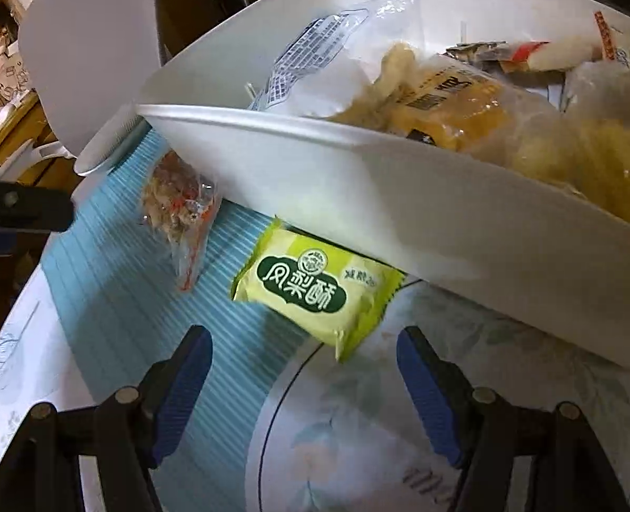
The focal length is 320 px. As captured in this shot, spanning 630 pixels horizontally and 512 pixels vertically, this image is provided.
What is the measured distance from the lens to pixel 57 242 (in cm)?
24.8

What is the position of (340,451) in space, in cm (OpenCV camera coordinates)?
(1.1, 8.3, 11.9)

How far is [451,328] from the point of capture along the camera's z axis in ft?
0.437

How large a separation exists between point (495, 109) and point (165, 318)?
21.2 cm

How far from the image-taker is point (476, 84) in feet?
0.454

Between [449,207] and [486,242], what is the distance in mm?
18

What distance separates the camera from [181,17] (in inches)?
20.34

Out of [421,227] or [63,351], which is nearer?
[421,227]

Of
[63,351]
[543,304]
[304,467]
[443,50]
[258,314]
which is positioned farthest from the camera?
[443,50]

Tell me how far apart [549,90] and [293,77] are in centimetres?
17.2

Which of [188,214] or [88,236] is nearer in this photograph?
[188,214]

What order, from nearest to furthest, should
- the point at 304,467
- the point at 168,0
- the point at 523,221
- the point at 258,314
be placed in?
the point at 523,221
the point at 304,467
the point at 258,314
the point at 168,0

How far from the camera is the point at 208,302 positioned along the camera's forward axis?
6.75 inches

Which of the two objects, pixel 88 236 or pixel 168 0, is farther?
pixel 168 0

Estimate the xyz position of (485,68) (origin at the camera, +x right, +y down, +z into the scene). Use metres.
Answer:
(0.110, -0.118, 0.159)

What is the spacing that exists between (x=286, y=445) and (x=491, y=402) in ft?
0.304

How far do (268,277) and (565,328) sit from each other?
0.135 meters

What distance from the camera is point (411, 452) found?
112 millimetres

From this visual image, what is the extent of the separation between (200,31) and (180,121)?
0.660 metres

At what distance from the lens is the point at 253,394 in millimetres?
141

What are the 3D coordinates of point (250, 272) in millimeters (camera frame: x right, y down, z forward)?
(-31, 8, 151)

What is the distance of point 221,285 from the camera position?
174 mm

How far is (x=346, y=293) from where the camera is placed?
0.136 metres
